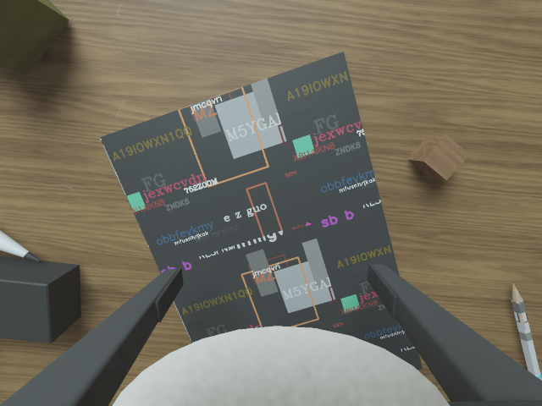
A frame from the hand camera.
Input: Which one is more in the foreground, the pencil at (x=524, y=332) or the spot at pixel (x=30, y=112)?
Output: the spot at pixel (x=30, y=112)
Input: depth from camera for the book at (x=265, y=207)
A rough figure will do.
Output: Estimated at 17 cm.
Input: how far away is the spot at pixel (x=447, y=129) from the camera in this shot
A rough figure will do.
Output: About 17 cm.
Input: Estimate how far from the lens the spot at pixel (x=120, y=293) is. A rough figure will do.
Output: Depth: 19 cm.
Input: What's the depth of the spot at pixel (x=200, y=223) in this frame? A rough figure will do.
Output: It's about 17 cm away.
